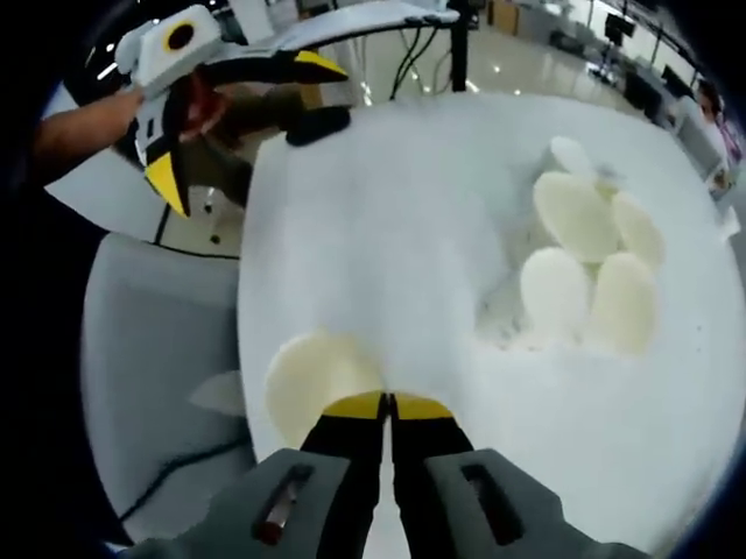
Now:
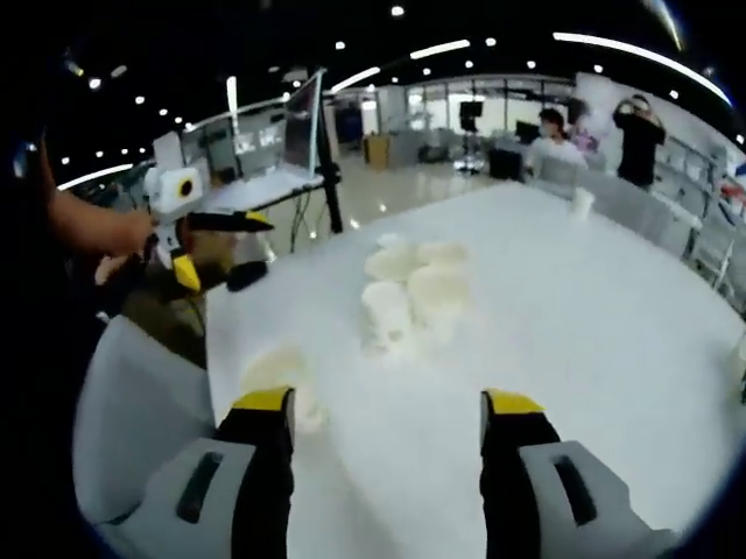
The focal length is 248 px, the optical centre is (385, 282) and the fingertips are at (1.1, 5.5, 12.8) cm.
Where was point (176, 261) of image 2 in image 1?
[151, 166]
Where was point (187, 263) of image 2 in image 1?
[166, 168]
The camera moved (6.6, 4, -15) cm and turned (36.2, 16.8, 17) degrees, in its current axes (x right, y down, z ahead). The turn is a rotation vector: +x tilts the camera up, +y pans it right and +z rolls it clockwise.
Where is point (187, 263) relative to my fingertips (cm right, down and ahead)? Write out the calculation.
In image 1: (166, 168)
Lens distortion: noticeable, but triangulation still works here
Corrected for the turn = (166, 168) rotated by (-36.2, -16.8, -17) degrees = (-23, 431)
Parallax in x = -23 - 187 = -210 px
Pixels from centre = -23 - 385 = -408 px
Depth = (focal length * move right - pixels from centre * move ahead) / parallax = (248 * 6.6 - (-408) * (-15)) / (-210) = (1636.8 - 6120) / (-210) = -4483.2 / (-210) = 21.3 cm
Right of the camera ≈ -22.4 cm
Down from the camera ≈ -2.2 cm
From the fingertips = (right, down, depth) - fingertips = (-22.4, -2.2, 21.3) - (1.1, 5.5, 12.8) = (-23.5, -7.7, 8.5) cm
If I closed now, would that point be between the fingertips? no
